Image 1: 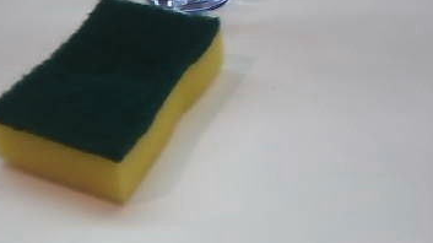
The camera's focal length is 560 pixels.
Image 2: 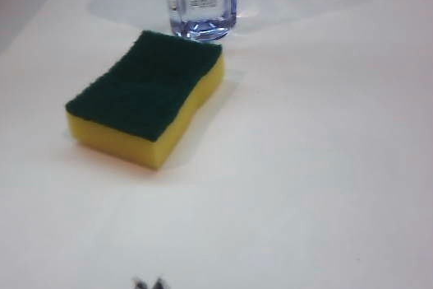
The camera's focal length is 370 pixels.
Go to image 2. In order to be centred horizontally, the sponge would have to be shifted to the right.
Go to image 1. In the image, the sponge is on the left.
